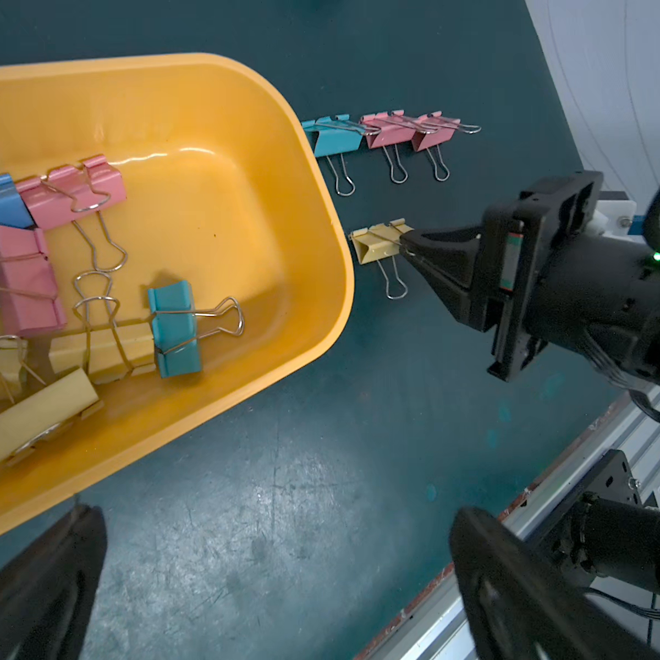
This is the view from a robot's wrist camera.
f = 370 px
gripper approach offset of the yellow tray seen at 227,221: 190mm
lateral correction for the yellow tray seen at 227,221: left
